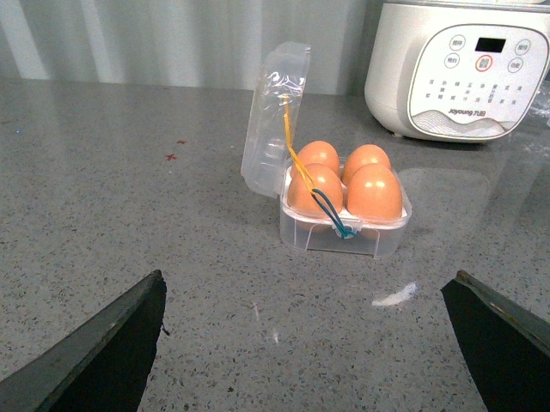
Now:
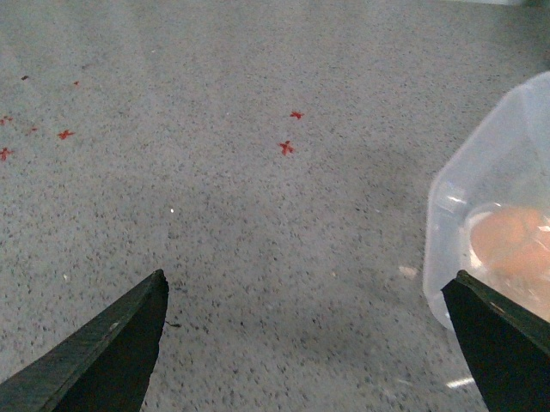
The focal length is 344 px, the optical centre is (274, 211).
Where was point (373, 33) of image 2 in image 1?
[245, 106]
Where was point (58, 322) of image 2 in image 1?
out of view
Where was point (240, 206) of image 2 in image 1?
[129, 186]
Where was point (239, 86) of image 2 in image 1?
[138, 131]
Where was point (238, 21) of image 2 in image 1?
[143, 101]
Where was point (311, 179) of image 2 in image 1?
[187, 171]
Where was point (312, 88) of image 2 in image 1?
[195, 130]
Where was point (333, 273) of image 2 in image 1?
[197, 213]
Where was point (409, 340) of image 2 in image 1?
[250, 239]
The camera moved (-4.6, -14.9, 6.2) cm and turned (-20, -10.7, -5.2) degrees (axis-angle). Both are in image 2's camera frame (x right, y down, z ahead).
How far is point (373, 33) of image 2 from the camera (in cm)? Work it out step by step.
Match in image 1: (245, 106)
Lens distortion: small
Corrected for the turn = (245, 106) rotated by (20, 10.7, 5.2) degrees = (329, -49)
Disparity in y = -49 - 33 = -82 px
Pixels from centre = -49 - 211 = -260 px
Depth = (focal length · move down - pixels from centre · move ahead) / disparity = (344 · (-14.9) - (-260) · 6.2) / (-82) = (-5125.6 - (-1612)) / (-82) = -3513.6 / (-82) = 42.8 cm
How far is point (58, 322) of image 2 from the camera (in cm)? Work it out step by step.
Match in image 1: out of view, so can't triangulate
Depth ≈ 21.2 cm
